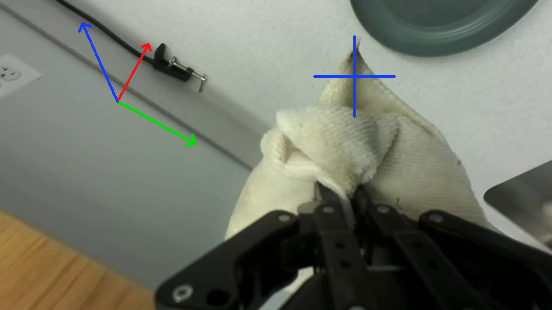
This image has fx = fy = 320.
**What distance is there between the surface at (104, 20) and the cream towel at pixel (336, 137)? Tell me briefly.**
My estimate is 74 cm.

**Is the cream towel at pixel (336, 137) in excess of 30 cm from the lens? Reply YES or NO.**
NO

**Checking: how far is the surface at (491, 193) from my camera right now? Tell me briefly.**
Its depth is about 67 cm.

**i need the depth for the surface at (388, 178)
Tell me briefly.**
Close to 16 cm.

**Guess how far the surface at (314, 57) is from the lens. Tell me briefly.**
I'd estimate 59 cm.

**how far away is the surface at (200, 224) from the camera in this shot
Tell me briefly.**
Roughly 57 cm.

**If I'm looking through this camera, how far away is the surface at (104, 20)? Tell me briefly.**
Depth: 70 cm.

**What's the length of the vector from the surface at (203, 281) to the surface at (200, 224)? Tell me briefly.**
Best guess: 50 cm.

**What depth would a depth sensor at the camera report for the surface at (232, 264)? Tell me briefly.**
Roughly 10 cm from the viewpoint.

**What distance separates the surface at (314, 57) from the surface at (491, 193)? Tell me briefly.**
Somewhere around 47 cm.

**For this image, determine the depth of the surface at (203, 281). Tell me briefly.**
Its depth is about 9 cm.

